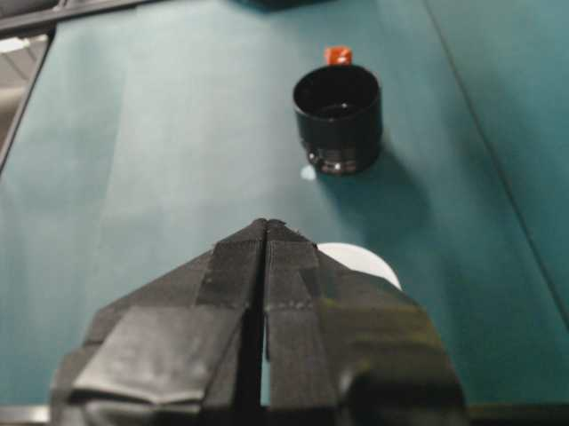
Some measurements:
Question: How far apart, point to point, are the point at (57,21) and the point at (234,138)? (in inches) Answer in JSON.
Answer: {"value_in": 15.4}

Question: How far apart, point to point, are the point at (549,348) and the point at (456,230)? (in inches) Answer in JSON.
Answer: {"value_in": 4.4}

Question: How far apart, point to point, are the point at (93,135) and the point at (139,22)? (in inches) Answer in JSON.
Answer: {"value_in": 8.7}

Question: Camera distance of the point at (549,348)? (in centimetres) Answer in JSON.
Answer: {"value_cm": 35.0}

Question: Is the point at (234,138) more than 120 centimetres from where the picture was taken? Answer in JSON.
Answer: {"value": false}

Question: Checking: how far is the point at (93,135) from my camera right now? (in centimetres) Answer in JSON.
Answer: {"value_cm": 57.3}

